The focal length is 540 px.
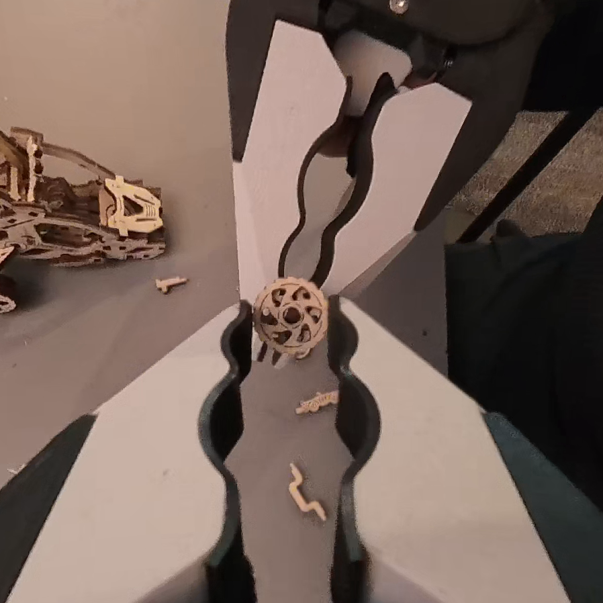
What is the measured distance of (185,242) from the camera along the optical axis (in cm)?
31.5

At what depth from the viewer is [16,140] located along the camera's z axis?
0.851 feet

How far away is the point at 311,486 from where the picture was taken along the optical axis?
27.1 centimetres

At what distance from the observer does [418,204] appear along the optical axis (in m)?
0.174

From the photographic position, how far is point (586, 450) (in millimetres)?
222

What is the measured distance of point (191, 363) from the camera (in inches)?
4.17

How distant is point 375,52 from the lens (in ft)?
0.607
